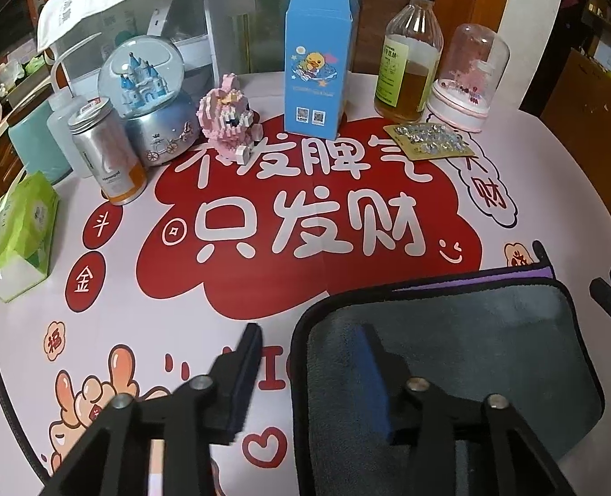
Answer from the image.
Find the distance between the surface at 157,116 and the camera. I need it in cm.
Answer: 23 cm
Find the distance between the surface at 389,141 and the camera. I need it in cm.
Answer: 32 cm
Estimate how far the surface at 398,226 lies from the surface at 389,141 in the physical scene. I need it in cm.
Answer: 14 cm
